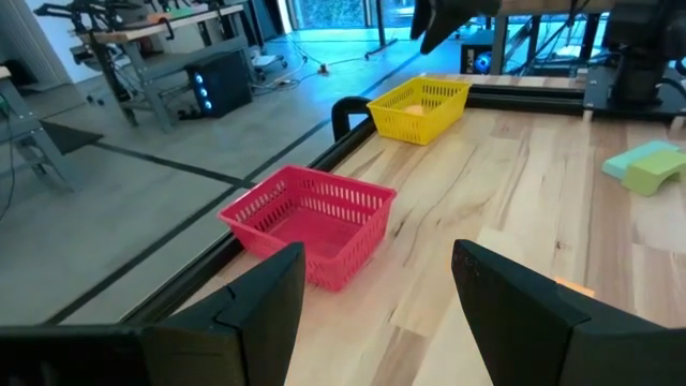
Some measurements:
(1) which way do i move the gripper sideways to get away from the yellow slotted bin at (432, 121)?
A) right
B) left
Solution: B
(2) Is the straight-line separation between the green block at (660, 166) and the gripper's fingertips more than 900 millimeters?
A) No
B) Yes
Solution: A
